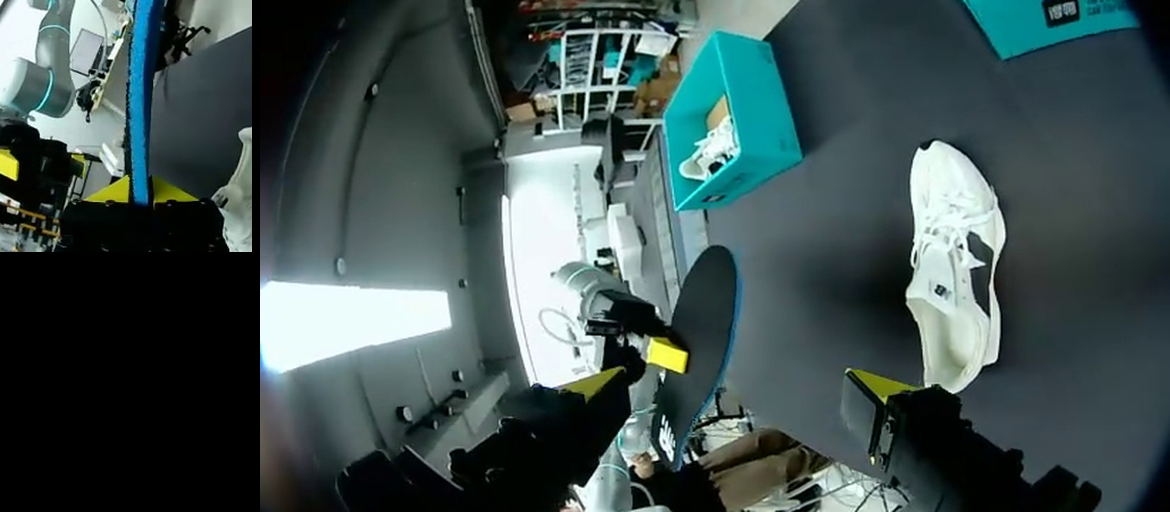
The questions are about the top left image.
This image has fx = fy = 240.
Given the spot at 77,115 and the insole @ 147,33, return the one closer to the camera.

The insole @ 147,33.

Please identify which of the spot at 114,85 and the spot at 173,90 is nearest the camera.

The spot at 173,90.

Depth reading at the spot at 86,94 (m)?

3.05 metres.

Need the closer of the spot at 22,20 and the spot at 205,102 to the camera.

The spot at 205,102.

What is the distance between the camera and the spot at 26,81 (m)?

0.41 metres.

